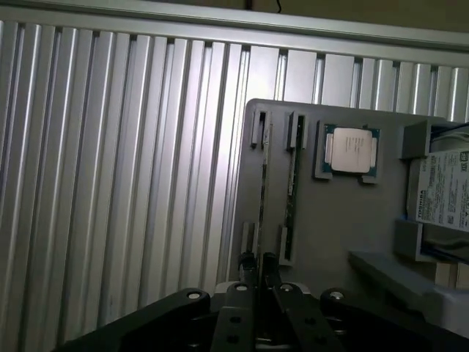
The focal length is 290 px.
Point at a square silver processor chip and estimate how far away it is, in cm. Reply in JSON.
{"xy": [350, 147], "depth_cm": 27.4}
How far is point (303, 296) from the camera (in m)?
0.10
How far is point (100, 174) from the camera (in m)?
0.30
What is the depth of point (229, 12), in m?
0.30
